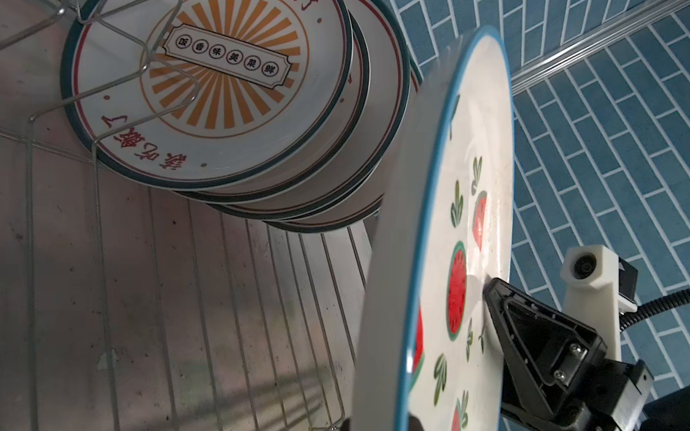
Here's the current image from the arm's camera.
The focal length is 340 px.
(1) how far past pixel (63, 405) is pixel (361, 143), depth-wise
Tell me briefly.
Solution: Seen from the camera, pixel (361, 143) lies further off than pixel (63, 405) by about 6.6cm.
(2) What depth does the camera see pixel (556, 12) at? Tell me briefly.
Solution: Seen from the camera, pixel (556, 12) lies at a depth of 61.9cm.
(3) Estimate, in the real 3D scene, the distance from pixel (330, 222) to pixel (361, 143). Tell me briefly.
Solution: Between pixel (330, 222) and pixel (361, 143), the distance is 7.6cm.
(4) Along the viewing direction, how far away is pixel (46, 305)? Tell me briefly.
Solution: Looking through the camera, pixel (46, 305) is about 18.8cm away.
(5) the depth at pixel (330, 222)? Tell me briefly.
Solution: The estimated depth of pixel (330, 222) from the camera is 28.9cm.
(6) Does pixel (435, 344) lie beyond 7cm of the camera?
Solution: Yes
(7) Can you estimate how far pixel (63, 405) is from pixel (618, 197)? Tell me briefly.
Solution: The distance separating pixel (618, 197) and pixel (63, 405) is roughly 79.6cm.
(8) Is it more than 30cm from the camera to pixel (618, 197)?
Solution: Yes
